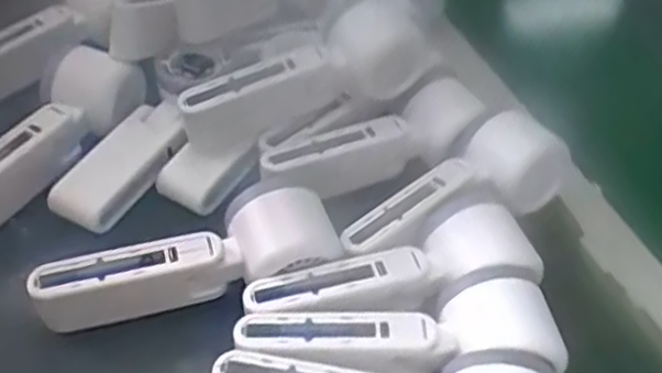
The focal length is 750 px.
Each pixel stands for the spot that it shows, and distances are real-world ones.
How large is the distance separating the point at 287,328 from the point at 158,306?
0.267 feet

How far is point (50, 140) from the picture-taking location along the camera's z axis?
457mm

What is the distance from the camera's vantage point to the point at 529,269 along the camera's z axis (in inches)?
16.18

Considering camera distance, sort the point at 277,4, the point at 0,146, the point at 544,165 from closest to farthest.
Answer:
the point at 0,146 < the point at 544,165 < the point at 277,4

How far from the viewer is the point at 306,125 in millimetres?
484

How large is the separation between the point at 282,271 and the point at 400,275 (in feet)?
0.211

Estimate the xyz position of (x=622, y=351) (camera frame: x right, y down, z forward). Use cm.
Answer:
(16.4, 9.3, 42.2)

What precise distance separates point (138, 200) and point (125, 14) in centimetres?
11.4

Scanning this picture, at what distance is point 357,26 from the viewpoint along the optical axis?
18.80 inches

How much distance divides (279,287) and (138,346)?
0.311 feet

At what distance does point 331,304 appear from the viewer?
39.2cm

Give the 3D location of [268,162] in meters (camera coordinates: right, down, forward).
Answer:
(-0.038, -0.015, 0.452)

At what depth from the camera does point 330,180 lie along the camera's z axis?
1.557 feet

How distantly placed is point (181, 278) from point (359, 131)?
151 millimetres

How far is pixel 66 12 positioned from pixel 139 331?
0.226m

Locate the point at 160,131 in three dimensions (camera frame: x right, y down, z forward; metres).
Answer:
(-0.109, -0.035, 0.479)

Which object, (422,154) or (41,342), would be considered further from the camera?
(422,154)

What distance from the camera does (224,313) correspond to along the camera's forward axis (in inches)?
17.06

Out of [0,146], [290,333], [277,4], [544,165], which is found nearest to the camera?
[290,333]

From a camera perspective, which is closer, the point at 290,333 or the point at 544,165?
the point at 290,333

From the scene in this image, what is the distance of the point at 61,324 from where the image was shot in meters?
0.402

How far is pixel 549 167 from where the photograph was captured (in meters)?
0.478
